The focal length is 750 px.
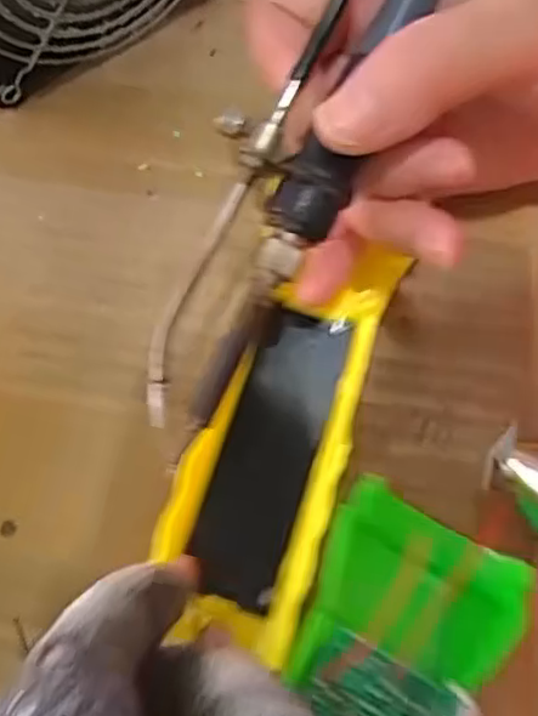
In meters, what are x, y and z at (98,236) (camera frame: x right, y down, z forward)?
(-0.063, -0.045, 0.271)

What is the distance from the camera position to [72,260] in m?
0.268

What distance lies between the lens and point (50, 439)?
0.813 feet

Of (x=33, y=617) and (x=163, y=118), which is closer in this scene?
(x=33, y=617)

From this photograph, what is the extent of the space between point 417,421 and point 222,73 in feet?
0.514

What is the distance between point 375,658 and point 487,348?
108 mm

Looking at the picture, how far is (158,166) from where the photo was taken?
0.923 ft

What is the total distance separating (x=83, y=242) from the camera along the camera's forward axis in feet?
0.887

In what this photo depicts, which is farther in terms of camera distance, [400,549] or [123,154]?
[123,154]

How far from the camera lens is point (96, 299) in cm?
26.3

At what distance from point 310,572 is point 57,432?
0.302 feet

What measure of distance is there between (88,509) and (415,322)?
0.124m

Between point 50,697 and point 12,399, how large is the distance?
12.3cm

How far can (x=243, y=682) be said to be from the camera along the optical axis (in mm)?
177

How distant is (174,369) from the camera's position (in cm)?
20.5

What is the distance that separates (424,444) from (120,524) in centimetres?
9.9

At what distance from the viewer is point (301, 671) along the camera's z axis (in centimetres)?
20.4

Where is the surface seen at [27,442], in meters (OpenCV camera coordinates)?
(-0.078, 0.027, 0.248)

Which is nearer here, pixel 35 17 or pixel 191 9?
pixel 35 17

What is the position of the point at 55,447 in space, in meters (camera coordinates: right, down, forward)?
(-0.069, 0.028, 0.247)

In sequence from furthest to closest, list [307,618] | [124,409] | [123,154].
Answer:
[123,154], [124,409], [307,618]

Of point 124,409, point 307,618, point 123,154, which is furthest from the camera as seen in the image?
point 123,154

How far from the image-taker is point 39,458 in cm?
24.6
